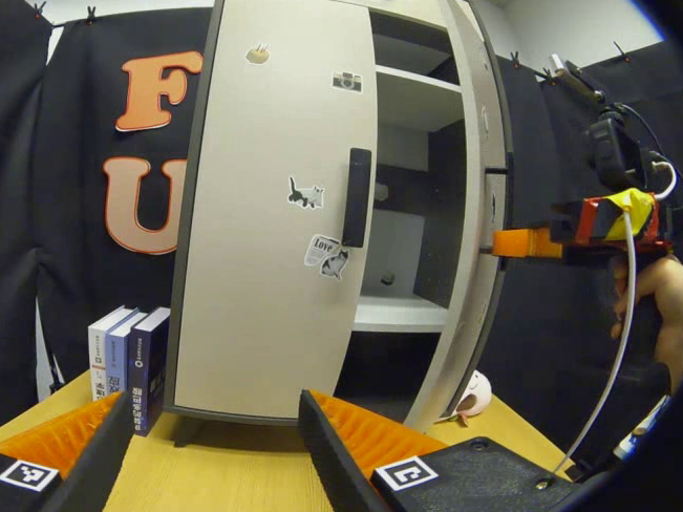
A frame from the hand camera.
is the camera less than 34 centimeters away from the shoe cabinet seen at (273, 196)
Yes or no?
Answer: No.
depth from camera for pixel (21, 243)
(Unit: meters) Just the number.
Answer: 0.668
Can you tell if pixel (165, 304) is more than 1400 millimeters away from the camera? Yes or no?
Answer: No.
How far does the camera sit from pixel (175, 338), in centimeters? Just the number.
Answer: 43.9
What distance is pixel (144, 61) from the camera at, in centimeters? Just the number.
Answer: 76.4
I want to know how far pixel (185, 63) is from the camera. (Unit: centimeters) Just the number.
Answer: 80.2
